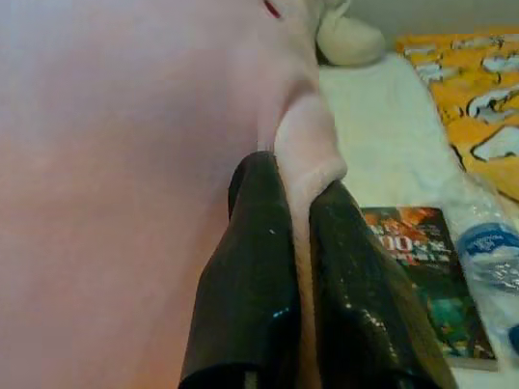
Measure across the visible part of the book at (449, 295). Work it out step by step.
Physical size ≈ 20.9 cm
Edges: (398, 207), (493, 370)
Size in the image = √((493 − 398)² + (370 − 207)²) = 189 px
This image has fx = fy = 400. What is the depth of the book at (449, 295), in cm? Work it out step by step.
Distance = focal length × physical size ÷ size in the image = 400 × 20.9 ÷ 189 = 44.2 cm
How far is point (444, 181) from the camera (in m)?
0.571
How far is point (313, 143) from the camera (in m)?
0.095
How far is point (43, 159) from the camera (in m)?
0.097
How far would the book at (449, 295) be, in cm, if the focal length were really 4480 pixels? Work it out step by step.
Distance = focal length × physical size ÷ size in the image = 4480 × 20.9 ÷ 189 = 495.4 cm
